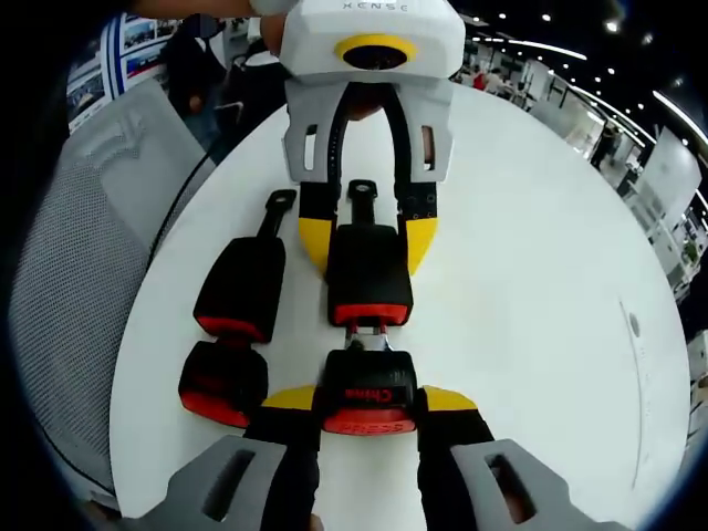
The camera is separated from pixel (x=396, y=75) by 3.5 inches.
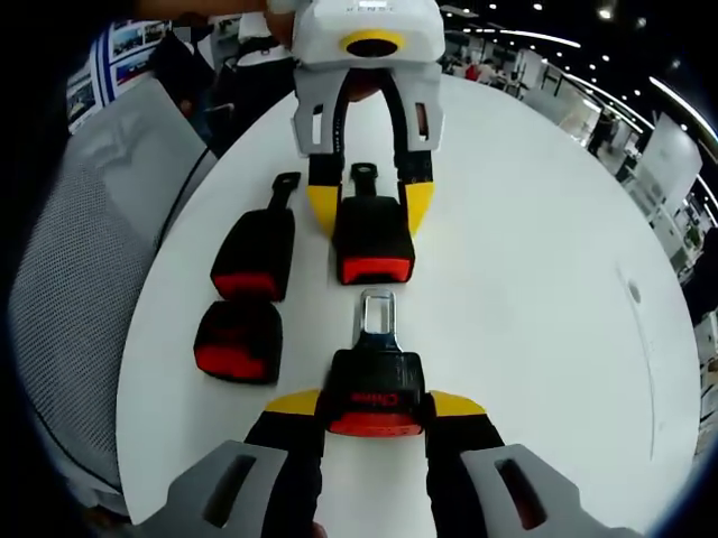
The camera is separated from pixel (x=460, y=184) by 9.9 inches.
